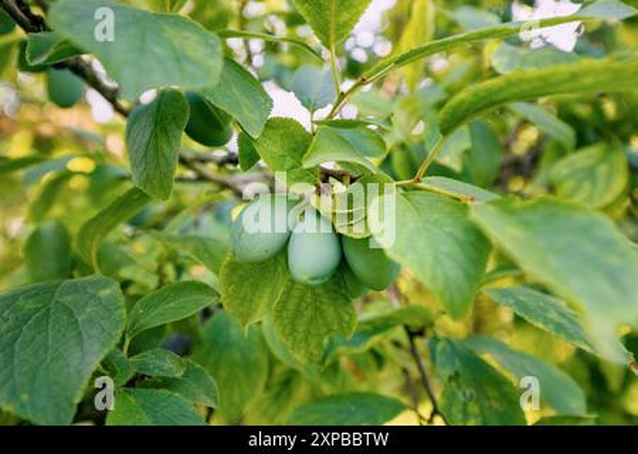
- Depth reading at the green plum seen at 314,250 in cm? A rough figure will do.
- ~49 cm
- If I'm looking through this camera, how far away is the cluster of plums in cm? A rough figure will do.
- ~49 cm
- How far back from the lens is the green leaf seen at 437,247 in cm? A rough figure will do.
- ~44 cm
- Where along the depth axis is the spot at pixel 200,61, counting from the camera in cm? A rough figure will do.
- ~44 cm
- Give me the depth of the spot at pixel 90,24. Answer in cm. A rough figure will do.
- ~43 cm
